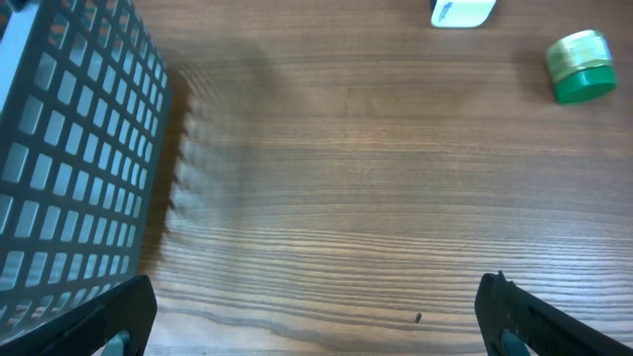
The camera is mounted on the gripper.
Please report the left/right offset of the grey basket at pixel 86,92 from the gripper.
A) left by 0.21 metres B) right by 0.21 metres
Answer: A) left by 0.21 metres
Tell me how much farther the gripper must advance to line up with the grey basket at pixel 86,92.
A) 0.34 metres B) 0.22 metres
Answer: B) 0.22 metres
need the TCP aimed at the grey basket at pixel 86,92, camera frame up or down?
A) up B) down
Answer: A) up
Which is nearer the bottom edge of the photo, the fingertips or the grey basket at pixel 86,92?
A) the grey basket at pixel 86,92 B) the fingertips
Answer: B) the fingertips
